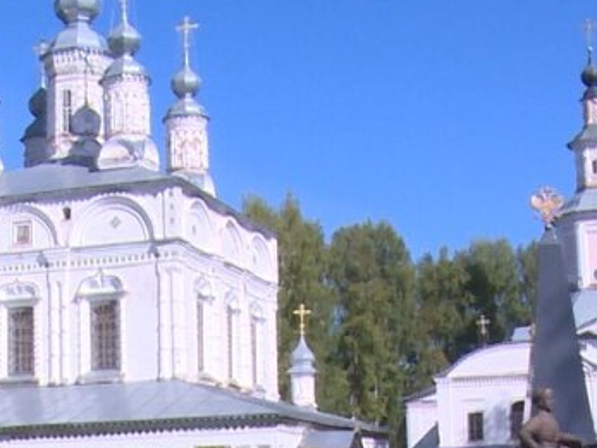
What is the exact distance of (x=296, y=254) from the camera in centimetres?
6537

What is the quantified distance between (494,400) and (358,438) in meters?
8.29

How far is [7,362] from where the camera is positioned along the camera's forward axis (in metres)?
47.1

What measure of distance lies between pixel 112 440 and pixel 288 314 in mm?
22864

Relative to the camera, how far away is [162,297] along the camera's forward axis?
45.5 m

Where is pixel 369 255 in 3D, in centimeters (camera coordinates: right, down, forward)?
(337, 156, 7297)

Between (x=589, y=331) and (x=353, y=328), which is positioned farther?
(x=353, y=328)

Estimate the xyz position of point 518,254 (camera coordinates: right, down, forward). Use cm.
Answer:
(1103, 155, 7682)

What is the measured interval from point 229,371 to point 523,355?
11.0 meters

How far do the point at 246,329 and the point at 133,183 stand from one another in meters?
7.93

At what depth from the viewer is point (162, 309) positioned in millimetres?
45563

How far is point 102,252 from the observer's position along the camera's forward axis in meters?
46.8

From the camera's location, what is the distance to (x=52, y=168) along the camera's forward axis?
50493 millimetres

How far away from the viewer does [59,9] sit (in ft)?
191

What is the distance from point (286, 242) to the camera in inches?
2575

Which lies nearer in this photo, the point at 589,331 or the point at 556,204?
the point at 556,204

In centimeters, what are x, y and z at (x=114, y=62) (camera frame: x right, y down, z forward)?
(-672, -588, 5422)

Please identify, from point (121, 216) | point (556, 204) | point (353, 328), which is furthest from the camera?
point (353, 328)

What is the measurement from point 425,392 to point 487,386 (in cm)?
703

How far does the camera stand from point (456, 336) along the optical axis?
245 ft

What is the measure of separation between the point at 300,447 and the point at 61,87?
21.4 meters

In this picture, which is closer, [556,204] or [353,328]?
[556,204]

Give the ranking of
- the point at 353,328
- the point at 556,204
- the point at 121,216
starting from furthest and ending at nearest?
1. the point at 353,328
2. the point at 121,216
3. the point at 556,204
